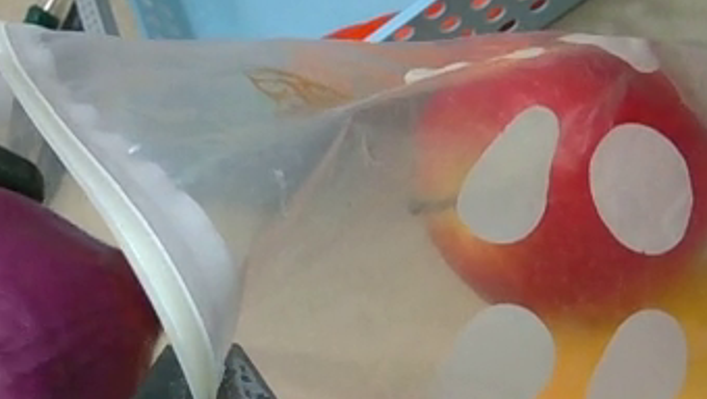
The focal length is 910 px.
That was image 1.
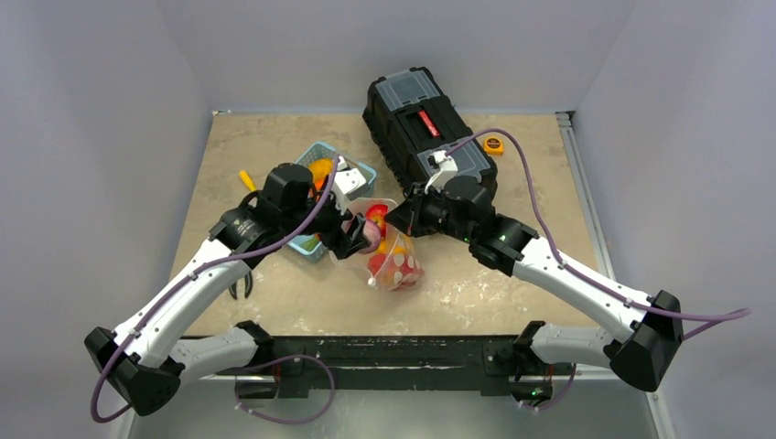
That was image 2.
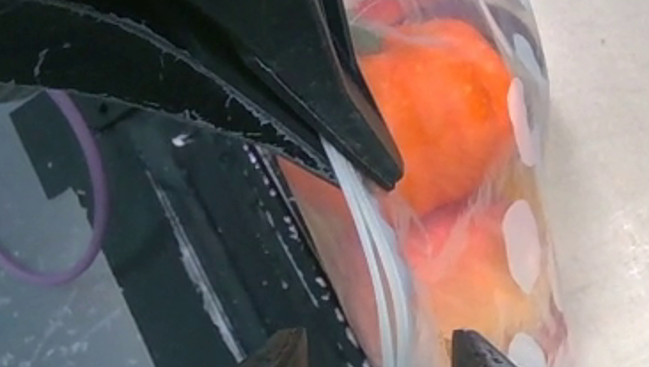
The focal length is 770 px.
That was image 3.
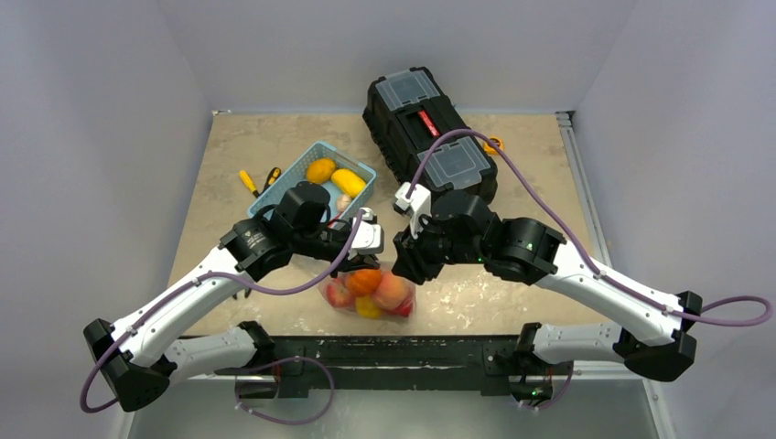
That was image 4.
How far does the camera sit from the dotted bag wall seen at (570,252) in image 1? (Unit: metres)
0.197 m from the camera.

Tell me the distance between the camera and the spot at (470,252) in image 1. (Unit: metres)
About 0.183 m from the camera.

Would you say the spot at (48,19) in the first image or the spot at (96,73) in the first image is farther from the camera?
The spot at (48,19) in the first image is further.

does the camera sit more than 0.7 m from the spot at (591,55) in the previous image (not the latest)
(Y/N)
N

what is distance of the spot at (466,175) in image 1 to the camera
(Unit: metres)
Maybe 0.186 m.

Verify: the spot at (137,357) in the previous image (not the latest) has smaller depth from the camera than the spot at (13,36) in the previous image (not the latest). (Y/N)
N

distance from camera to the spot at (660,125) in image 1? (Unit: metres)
Somewhere near 0.218 m.

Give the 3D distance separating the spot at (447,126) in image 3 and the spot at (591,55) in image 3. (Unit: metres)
Approximately 0.226 m.

